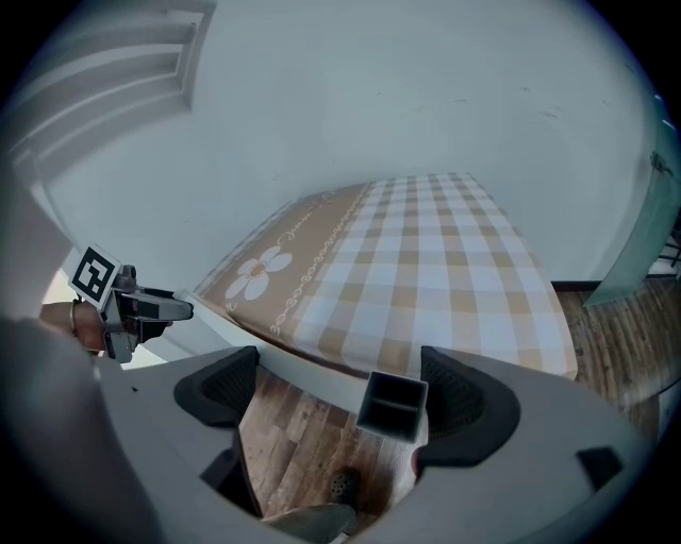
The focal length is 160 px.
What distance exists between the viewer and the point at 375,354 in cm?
15.4

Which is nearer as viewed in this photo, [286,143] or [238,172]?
[286,143]

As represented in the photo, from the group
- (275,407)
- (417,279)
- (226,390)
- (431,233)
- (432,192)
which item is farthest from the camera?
(275,407)

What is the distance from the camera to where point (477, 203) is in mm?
278

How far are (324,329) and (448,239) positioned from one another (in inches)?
9.31

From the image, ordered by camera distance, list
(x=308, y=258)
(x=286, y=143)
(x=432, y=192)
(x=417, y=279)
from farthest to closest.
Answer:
(x=286, y=143) > (x=432, y=192) > (x=308, y=258) > (x=417, y=279)

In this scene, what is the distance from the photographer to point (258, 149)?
2.155 ft

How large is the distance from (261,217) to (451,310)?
1141 millimetres

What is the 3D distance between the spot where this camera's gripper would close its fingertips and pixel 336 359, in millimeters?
82

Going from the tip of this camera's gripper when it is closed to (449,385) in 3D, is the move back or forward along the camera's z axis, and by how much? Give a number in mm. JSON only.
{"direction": "back", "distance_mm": 42}

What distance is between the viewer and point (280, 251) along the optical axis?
0.380 m

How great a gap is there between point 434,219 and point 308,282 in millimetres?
267

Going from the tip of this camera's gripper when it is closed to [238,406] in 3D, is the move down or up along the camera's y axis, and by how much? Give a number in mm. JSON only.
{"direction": "down", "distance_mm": 29}

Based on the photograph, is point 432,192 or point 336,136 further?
point 336,136

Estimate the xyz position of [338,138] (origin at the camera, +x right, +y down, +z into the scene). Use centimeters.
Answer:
(0.1, -52.3, 53.9)

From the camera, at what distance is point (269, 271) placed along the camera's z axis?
0.329 metres

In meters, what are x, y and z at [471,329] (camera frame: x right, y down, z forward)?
(0.135, 0.061, 0.131)

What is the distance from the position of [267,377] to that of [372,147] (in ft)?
4.480

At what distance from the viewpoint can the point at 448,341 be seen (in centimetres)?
13.4

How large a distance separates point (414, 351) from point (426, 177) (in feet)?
1.776

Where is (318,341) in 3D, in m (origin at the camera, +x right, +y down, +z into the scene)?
(-0.024, 0.086, 0.184)

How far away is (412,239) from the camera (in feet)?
0.855

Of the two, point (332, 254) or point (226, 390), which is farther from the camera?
point (332, 254)

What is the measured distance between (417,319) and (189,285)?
106.2 centimetres

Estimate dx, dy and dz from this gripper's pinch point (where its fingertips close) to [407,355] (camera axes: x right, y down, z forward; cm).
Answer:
(7.4, 3.1, 3.4)

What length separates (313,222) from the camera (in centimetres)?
44.4

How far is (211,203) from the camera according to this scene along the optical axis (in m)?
0.783
